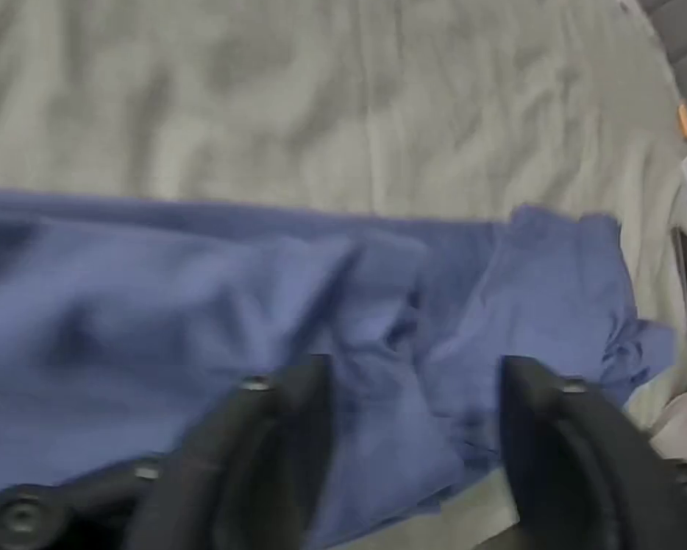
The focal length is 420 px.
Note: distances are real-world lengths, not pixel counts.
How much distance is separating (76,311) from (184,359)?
4.3 cm

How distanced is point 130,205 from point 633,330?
0.301 metres

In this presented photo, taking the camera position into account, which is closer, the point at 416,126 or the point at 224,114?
the point at 224,114

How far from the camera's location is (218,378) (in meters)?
0.160

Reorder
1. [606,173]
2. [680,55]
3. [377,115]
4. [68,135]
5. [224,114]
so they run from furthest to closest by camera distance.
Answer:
[680,55] → [606,173] → [377,115] → [224,114] → [68,135]

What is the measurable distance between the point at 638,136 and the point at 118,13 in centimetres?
61.7

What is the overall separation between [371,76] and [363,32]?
0.122ft

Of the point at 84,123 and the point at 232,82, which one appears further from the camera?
the point at 232,82

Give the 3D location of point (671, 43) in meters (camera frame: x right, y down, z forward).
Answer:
(0.779, -0.522, 0.671)

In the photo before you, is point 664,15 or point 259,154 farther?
point 664,15

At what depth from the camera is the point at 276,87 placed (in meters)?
0.210

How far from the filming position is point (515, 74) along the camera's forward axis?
1.099ft

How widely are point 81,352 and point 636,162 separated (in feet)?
1.934

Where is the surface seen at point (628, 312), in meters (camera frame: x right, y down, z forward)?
(0.191, 0.035, 0.243)

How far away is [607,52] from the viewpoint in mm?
492

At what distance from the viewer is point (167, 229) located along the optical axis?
0.161 metres

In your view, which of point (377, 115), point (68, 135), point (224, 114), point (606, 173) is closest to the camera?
point (68, 135)

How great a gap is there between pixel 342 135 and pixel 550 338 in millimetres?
164

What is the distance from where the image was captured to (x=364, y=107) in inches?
9.34

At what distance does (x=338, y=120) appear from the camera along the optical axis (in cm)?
22.6

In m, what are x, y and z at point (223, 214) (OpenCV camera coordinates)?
(-0.051, -0.024, 0.172)

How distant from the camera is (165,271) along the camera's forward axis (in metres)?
0.151

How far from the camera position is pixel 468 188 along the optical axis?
269 millimetres
